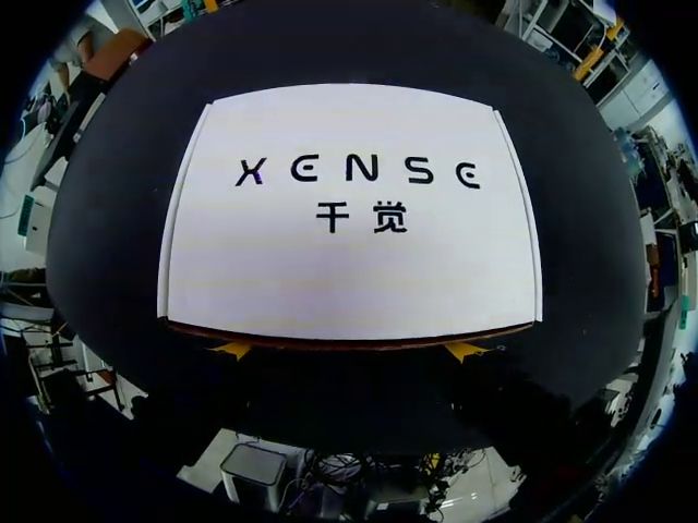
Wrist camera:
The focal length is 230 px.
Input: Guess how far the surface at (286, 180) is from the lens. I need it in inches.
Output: 3.8 in
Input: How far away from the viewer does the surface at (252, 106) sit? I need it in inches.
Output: 4.1 in
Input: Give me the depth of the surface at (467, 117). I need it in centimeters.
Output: 10.5 cm
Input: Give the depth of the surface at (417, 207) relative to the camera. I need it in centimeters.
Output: 9.5 cm
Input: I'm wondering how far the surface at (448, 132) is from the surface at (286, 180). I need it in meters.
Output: 0.088 m
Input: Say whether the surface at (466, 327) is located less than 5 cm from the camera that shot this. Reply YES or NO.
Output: NO
